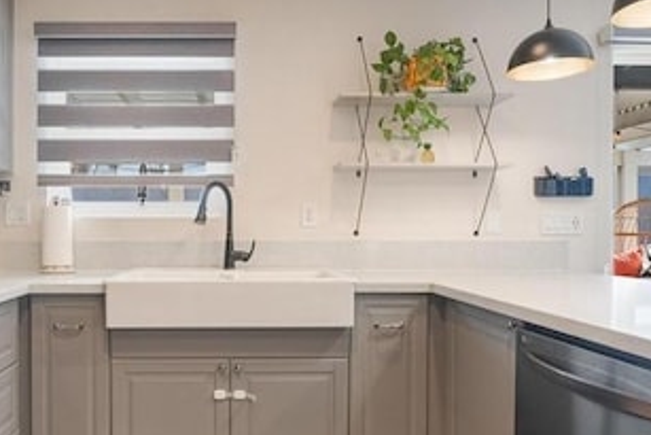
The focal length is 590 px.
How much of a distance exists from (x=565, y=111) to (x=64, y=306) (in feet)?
8.21

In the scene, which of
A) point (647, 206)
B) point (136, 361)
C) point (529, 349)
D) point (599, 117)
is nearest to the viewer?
point (529, 349)

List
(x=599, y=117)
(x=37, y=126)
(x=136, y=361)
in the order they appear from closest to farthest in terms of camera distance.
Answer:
(x=136, y=361)
(x=37, y=126)
(x=599, y=117)

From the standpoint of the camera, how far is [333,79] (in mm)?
2899

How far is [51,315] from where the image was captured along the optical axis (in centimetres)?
204

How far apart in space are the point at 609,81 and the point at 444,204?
999 mm

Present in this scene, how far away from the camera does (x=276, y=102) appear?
9.31ft

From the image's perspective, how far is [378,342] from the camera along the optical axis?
227cm

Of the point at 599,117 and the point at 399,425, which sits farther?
the point at 599,117

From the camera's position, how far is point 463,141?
3.01 meters

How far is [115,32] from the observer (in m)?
2.68

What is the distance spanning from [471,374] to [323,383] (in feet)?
1.72

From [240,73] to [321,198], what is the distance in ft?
2.34

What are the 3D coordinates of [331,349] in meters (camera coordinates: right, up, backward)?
(0.01, -0.50, -2.21)

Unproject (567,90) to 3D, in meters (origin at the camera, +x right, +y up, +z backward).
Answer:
(1.14, 0.61, -3.11)

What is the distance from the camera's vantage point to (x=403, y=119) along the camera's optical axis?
2.82 m

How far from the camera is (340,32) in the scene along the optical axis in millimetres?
2907

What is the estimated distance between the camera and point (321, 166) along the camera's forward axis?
113 inches

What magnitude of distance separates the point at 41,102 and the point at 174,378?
1.50 metres

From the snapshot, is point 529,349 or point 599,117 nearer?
point 529,349

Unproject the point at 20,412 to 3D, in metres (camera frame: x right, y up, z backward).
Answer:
(-1.13, -0.73, -1.99)

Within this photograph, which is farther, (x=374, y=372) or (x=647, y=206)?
(x=647, y=206)

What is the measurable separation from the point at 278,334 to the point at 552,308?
0.96 metres
